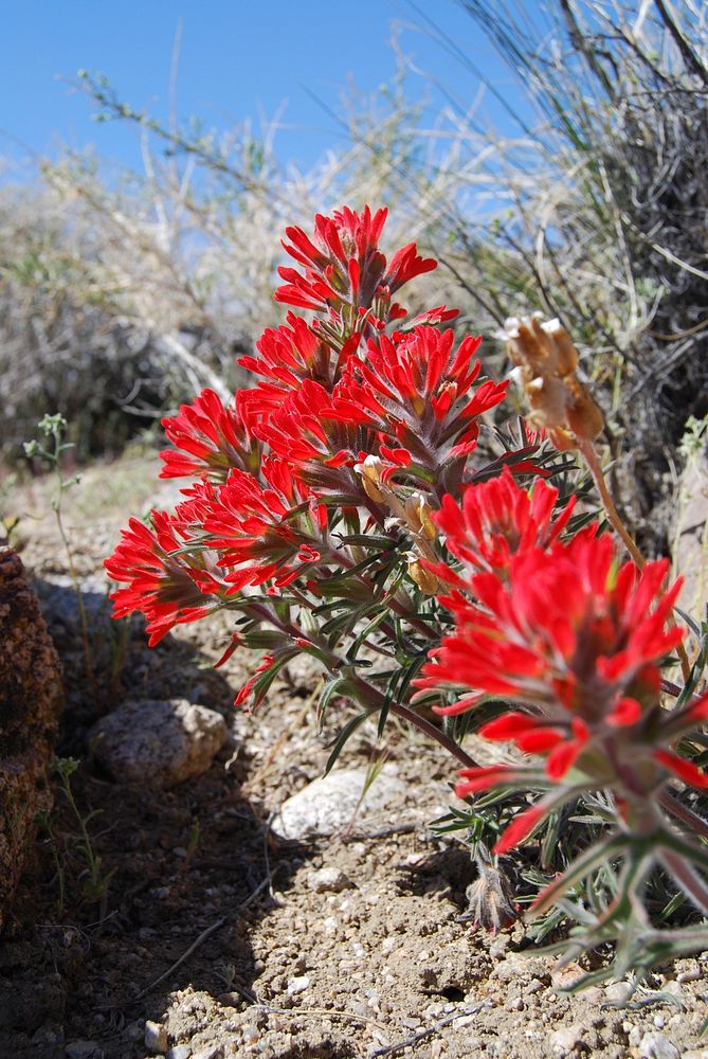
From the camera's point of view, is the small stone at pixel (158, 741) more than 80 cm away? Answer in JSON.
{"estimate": false}
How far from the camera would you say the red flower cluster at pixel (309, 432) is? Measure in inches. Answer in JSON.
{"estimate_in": 16.1}
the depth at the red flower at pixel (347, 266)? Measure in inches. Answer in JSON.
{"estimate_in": 17.8}
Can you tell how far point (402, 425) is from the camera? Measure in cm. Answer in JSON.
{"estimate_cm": 39.2}
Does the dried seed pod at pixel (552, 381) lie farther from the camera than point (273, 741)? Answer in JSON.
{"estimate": false}
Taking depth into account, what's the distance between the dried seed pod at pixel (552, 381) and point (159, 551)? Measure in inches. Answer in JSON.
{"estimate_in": 5.9}
